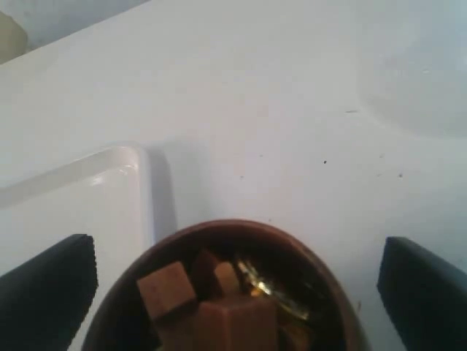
Tell me the sideways offset of the tray seen at [136, 157] relative to the end effector. Answer in a sentence.
=> The sideways correction needed to align the end effector with the tray seen at [136, 157] is 67mm left.
Which way is the upright wooden cup seen at [233, 237] from the hand, and how far along each of the hand's axes? Answer in a sentence.
=> Relative to the jaws and in their own frame, the upright wooden cup seen at [233, 237] is 1mm left, 14mm up and 11mm back.
Tell me the along-axis distance from the gripper's tips to the tray seen at [136, 157]. Answer in a sentence.
=> The approach depth from the fingertips to the tray seen at [136, 157] is about 130mm.
